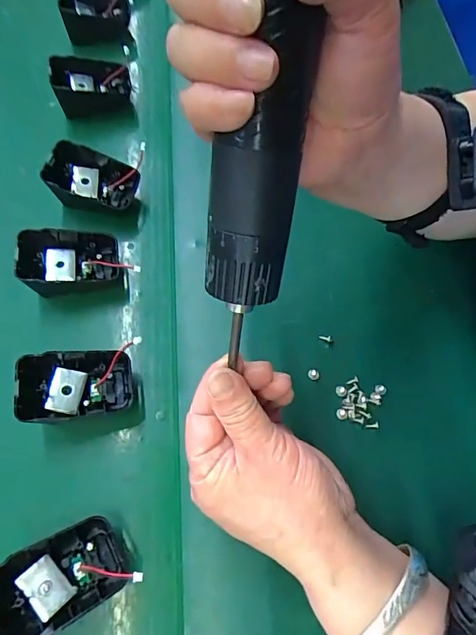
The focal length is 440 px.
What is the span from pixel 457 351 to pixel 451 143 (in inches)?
6.00

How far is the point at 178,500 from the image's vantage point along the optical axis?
0.283 meters

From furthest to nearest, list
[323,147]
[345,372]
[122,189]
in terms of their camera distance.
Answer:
[122,189] → [345,372] → [323,147]

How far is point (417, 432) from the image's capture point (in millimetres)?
304

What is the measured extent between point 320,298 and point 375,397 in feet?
0.265

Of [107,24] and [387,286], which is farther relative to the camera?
[107,24]

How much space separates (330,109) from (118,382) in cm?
21.9

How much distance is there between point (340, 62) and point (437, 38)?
0.841 m

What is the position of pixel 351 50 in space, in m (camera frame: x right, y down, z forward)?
(0.038, -0.091, 0.150)

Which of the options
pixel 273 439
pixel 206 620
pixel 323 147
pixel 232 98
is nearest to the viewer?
pixel 232 98

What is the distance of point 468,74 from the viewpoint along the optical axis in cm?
88.5

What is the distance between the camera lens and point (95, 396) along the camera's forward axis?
0.295 meters

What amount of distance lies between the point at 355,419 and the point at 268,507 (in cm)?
11.6

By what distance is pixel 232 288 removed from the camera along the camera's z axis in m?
0.183

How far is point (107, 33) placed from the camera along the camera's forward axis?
0.438 metres

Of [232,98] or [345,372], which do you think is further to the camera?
[345,372]

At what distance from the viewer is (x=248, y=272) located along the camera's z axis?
179mm

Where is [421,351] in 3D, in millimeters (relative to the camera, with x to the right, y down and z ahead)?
(131, 24, 316)

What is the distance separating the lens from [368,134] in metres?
0.181

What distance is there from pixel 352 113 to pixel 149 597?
277 mm

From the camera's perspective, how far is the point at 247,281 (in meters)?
0.181

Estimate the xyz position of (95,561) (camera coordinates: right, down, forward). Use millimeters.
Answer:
(-84, 143, 259)

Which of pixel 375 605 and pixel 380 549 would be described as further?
pixel 380 549
